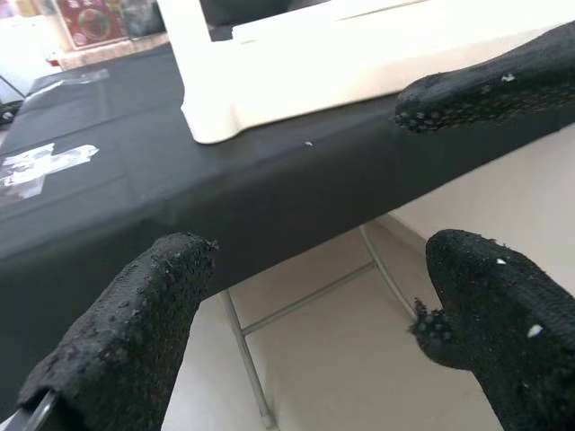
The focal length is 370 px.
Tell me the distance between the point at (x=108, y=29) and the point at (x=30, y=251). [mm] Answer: approx. 1228 mm
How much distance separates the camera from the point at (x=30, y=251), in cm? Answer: approx. 27.2 cm
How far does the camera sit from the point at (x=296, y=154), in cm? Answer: approx. 32.6 cm
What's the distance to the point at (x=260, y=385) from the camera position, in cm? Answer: approx. 89.8 cm
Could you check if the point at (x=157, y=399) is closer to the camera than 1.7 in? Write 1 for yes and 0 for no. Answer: 0
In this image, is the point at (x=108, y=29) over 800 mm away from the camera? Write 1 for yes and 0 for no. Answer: 1
